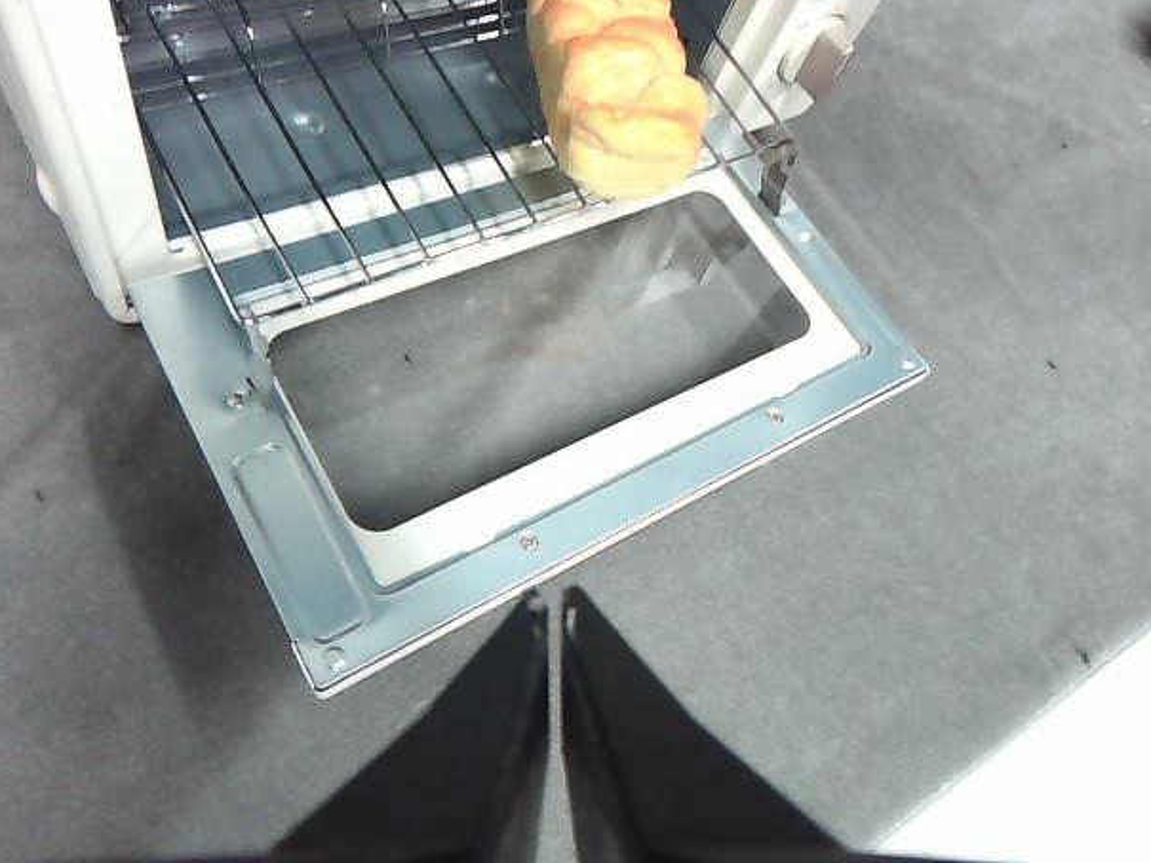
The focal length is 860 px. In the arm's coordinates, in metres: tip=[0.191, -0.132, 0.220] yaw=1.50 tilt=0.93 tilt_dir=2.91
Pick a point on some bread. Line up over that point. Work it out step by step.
Bread: pixel (624, 111)
Spot straight below the gripper: (438, 786)
Error right in the image ~ 0.040 m
Error up in the image ~ 0.197 m
Image right, in the arm's axes = (cos(yaw), sin(yaw)) = (cos(1.50), sin(1.50)) = (0.071, 0.997)
Image up, in the arm's axes = (-sin(yaw), cos(yaw)) = (-0.997, 0.071)
Move = error right * image right + error up * image up = 0.040 * (0.071, 0.997) + 0.197 * (-0.997, 0.071) = (-0.194, 0.054) m
Goal = tip + move = (0.191, -0.132) + (-0.194, 0.054) = (-0.003, -0.078) m
Length of the move = sqrt((-0.194)**2 + 0.054**2) = 0.201 m
Lined up already (within 0.02 m)? 0.201 >= 0.02, so no
